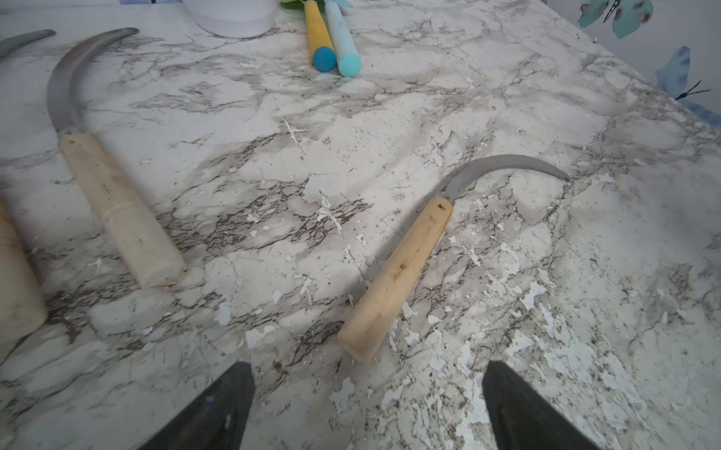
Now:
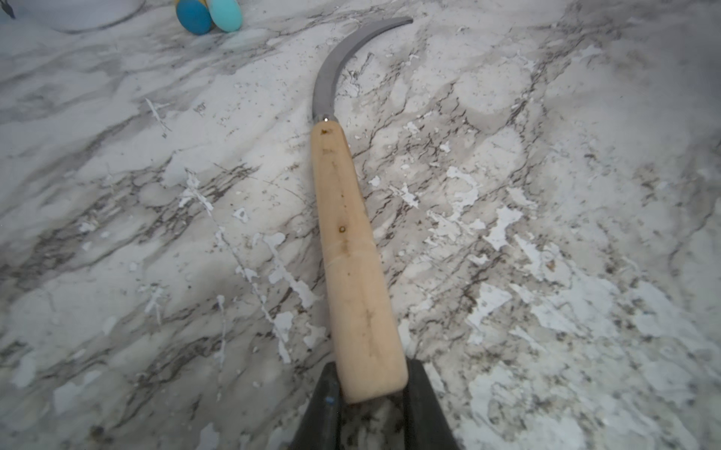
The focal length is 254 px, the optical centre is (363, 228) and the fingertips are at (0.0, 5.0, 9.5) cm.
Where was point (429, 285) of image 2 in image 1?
[484, 322]
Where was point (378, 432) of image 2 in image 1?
[450, 406]
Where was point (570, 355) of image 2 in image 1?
[563, 388]
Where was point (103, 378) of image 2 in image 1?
[276, 331]
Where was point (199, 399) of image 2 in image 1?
[340, 360]
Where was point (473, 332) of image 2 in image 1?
[508, 359]
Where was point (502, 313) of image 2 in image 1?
[526, 352]
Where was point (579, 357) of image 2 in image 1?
[568, 390]
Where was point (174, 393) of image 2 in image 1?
[324, 353]
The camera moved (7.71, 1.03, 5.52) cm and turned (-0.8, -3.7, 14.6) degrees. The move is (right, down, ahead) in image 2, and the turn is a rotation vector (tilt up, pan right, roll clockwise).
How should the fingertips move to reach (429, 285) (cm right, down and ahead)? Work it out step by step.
Same point in image 1: (484, 322)
Lens distortion: small
Corrected for the turn = (484, 322) rotated by (0.8, 3.7, -14.6) degrees = (524, 285)
Parallax in x = 524 − 429 = 95 px
Pixels from centre = 524 − 363 = 161 px
Depth = (focal length × move right − pixels from centre × move ahead) ÷ parallax = (254 × 7.71 − 161 × 5.52) ÷ 95 = (1958.34 − 888.72) ÷ 95 = 1069.62 ÷ 95 = 11.3 cm
Right of the camera ≈ 2.9 cm
Down from the camera ≈ 2.3 cm
From the fingertips = (right, down, depth) − fingertips = (2.9, 2.3, 11.3) − (0.0, 5.0, 9.5) = (2.9, -2.7, 1.8) cm
If I closed now, would that point be between the fingertips? no
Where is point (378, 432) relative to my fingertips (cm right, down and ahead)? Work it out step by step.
Same point in image 1: (450, 406)
Lens distortion: small
Corrected for the turn = (450, 406) rotated by (0.8, 3.7, -14.6) degrees = (511, 376)
Parallax in x = 511 − 378 = 133 px
Pixels from centre = 511 − 363 = 148 px
Depth = (focal length × move right − pixels from centre × move ahead) ÷ parallax = (254 × 7.71 − 148 × 5.52) ÷ 133 = (1958.34 − 816.96) ÷ 133 = 1141.38 ÷ 133 = 8.6 cm
Right of the camera ≈ 0.5 cm
Down from the camera ≈ 6.5 cm
From the fingertips = (right, down, depth) − fingertips = (0.5, 6.5, 8.6) − (0.0, 5.0, 9.5) = (0.5, 1.5, -0.9) cm
If I closed now, would that point be between the fingertips? yes
